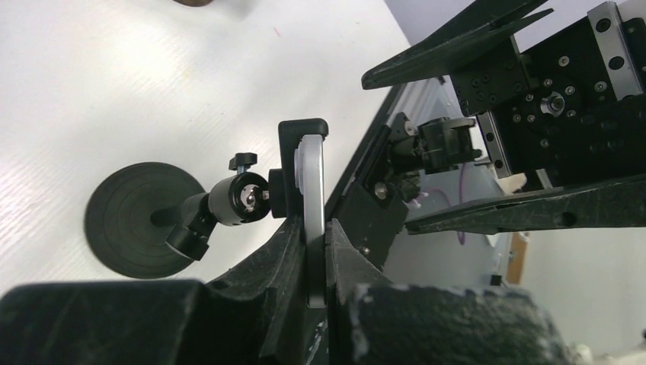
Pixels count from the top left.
sensor-to-pixel <540, 65> distance (cm): 19.8
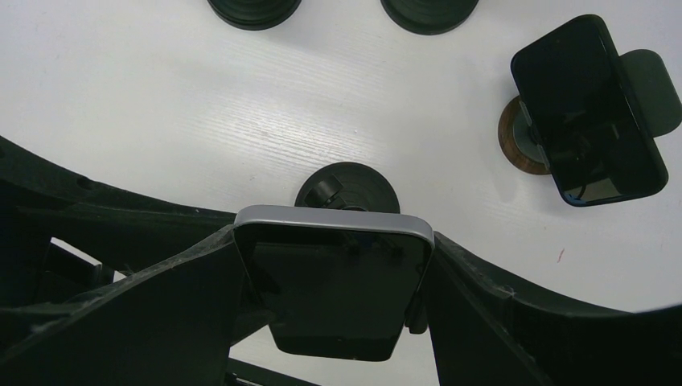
sensor-to-pixel <506, 235> distance (cm): 37.8
